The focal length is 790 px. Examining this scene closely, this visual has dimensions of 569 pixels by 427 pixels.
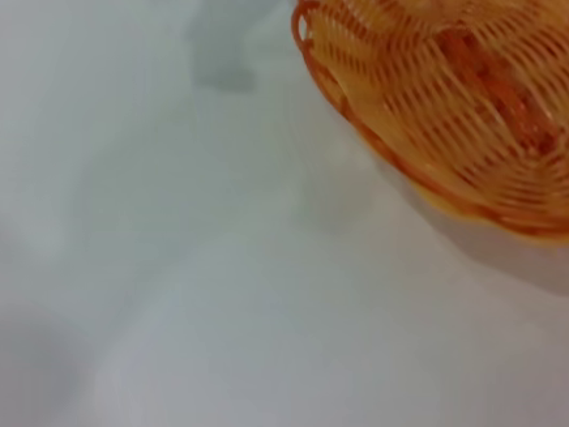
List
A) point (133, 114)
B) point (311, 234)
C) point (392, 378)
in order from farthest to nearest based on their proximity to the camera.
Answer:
point (133, 114) → point (311, 234) → point (392, 378)

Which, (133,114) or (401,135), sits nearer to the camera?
(401,135)

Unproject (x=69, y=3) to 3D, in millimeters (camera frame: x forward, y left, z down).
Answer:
(460, 125, -123)

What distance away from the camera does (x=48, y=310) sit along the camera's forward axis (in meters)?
0.33

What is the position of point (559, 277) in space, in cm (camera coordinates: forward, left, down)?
(29.2, -10.0, 2.3)

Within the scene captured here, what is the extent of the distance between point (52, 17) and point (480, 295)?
0.30 meters

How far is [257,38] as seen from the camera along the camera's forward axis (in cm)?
40.8

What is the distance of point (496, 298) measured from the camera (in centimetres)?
29.2

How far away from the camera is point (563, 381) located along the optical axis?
26.9cm

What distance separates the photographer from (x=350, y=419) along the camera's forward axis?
0.28 meters

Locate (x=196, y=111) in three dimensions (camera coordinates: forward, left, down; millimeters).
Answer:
(384, 43, -50)

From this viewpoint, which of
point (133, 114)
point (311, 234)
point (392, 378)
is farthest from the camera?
point (133, 114)

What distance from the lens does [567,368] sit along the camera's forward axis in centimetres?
27.2

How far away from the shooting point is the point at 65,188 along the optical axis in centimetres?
37.0

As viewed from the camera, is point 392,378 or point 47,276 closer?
point 392,378

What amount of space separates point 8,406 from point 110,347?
0.142ft

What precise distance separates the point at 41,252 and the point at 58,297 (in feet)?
0.09

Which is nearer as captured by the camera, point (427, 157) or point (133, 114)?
point (427, 157)

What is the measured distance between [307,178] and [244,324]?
74 millimetres

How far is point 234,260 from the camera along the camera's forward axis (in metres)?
0.33

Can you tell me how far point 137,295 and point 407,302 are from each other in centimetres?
11.0

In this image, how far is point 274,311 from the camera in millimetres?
307

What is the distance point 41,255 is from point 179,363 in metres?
0.09
